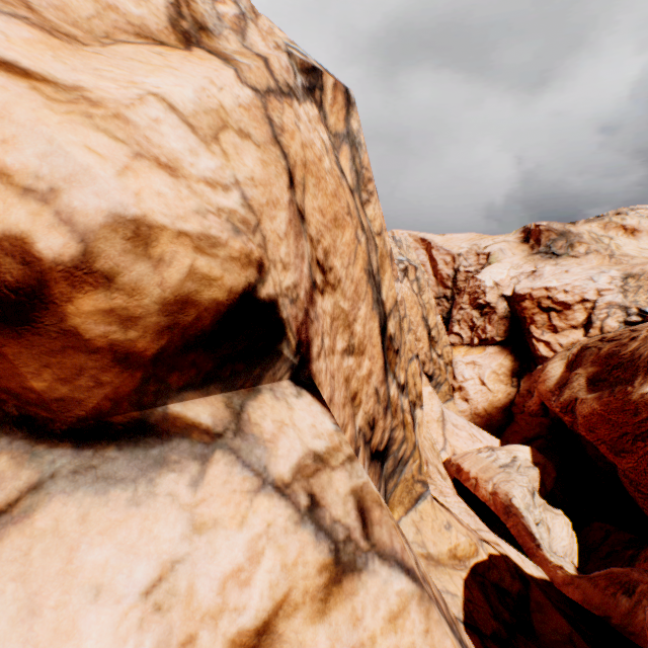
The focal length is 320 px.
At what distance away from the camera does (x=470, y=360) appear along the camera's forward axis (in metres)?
40.0

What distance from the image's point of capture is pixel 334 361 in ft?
21.0

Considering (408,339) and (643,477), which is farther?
(643,477)

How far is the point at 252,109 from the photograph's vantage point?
4.61 metres

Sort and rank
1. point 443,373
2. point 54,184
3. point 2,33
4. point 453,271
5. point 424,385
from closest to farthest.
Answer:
point 54,184 < point 2,33 < point 424,385 < point 443,373 < point 453,271

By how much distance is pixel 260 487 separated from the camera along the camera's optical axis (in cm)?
339

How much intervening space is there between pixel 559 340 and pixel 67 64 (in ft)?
137

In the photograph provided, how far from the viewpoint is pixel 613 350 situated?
69.4 ft

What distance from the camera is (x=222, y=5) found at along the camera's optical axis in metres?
5.42

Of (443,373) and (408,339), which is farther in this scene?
(443,373)

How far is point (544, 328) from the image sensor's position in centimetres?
3562

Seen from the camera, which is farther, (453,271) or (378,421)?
(453,271)

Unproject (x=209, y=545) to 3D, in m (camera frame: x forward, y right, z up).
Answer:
(2.91, -1.03, -1.99)

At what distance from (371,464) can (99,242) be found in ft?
28.3

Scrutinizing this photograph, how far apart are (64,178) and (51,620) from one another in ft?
10.3

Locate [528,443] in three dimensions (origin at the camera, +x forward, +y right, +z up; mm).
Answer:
(34438, 21685, -12753)

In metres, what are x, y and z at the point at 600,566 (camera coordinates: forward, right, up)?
(20.17, 17.24, -15.10)

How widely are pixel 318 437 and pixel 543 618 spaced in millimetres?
14347

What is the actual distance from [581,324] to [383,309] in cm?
3417

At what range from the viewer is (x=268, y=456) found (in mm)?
3621

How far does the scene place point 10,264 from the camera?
229 centimetres

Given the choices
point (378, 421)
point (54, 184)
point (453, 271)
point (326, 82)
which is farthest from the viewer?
point (453, 271)

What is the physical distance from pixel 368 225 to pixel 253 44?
4.68m
